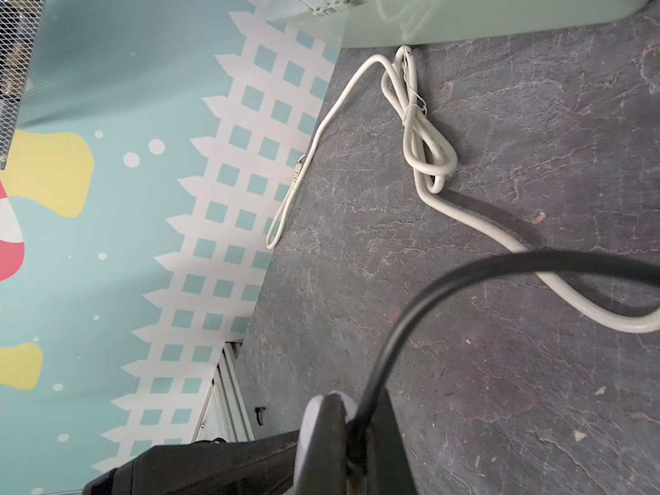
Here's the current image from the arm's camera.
Estimate the camera's range to point (x=78, y=216).
514 millimeters
How long would a straight line from point (x=158, y=159) to point (x=78, y=216) be?
126 millimeters
Quick one: depth of point (x=163, y=391)?
653 millimeters
Do you think point (x=319, y=15) or point (x=158, y=159) is closer to the camera?
point (x=319, y=15)
Judging from the image, how far is point (x=271, y=244) from point (x=598, y=483)?
472 millimeters
What depth does the camera see point (x=598, y=483) at?
172 millimeters
From where the camera stands, is point (x=268, y=405) or point (x=271, y=244) closer?
point (x=268, y=405)
Estimate, in the real 3D scene, the distance from point (x=268, y=405) to point (x=319, y=15).
427 millimeters
